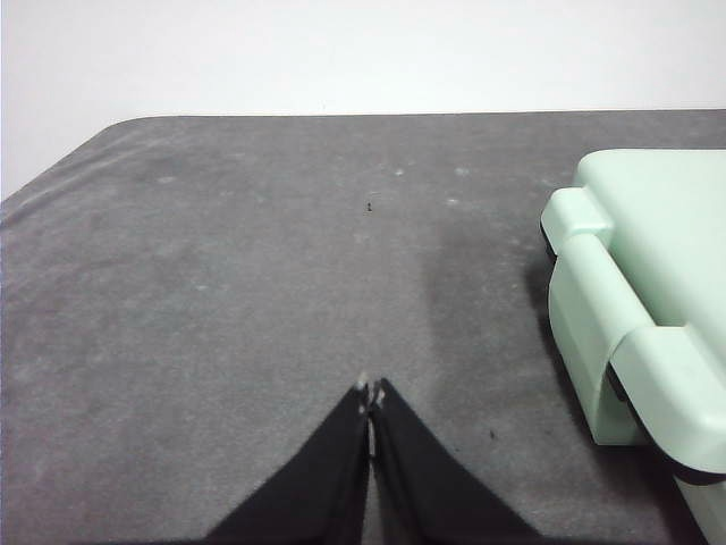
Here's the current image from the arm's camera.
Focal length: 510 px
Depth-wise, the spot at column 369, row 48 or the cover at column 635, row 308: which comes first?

The cover at column 635, row 308 is in front.

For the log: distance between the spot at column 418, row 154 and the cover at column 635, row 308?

approx 15.1 in

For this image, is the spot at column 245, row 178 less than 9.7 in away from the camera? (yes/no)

No.

